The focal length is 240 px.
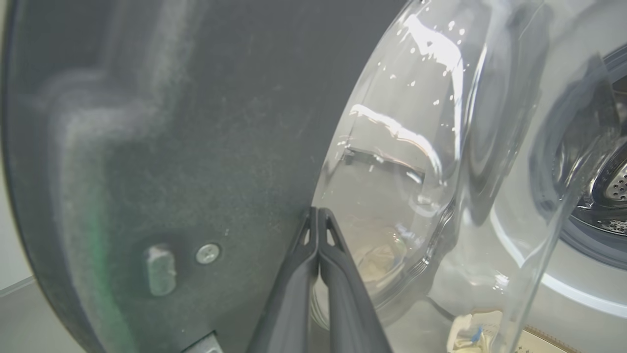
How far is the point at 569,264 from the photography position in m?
0.341

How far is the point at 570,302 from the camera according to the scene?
0.346 m

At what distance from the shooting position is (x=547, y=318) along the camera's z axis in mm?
373
